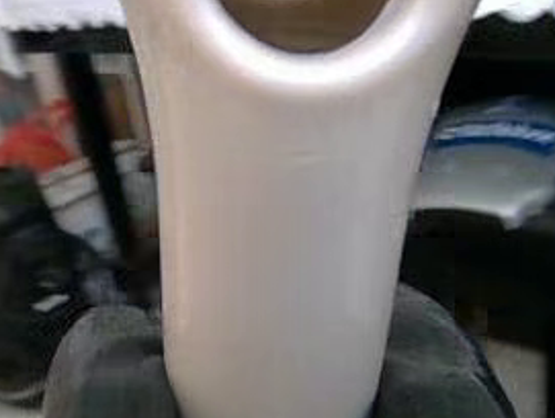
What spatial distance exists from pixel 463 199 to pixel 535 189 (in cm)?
7.5

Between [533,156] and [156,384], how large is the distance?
0.947m

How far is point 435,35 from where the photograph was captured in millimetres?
64

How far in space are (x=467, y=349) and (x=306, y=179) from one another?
3.4 cm

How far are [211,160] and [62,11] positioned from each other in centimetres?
137.0

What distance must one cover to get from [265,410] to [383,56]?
0.103 ft

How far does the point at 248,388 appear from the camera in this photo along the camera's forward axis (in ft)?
0.235

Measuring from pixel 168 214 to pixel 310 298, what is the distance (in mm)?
14

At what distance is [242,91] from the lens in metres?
0.061

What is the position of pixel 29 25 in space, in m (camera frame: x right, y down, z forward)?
(-0.422, -0.310, 1.420)

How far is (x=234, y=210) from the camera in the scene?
6.5 cm

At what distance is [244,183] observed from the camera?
64 millimetres

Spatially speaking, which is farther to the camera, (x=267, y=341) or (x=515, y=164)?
(x=515, y=164)

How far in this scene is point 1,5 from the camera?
1443mm

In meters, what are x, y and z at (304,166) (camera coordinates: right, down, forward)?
(0.002, -0.003, 0.063)

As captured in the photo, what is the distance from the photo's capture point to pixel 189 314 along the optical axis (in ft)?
0.234

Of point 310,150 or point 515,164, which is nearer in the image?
point 310,150

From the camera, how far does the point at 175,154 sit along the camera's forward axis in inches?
2.60

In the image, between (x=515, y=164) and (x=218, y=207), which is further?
(x=515, y=164)

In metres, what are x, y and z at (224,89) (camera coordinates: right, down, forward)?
(-0.004, -0.009, 0.062)

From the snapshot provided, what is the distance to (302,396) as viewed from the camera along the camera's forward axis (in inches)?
2.84
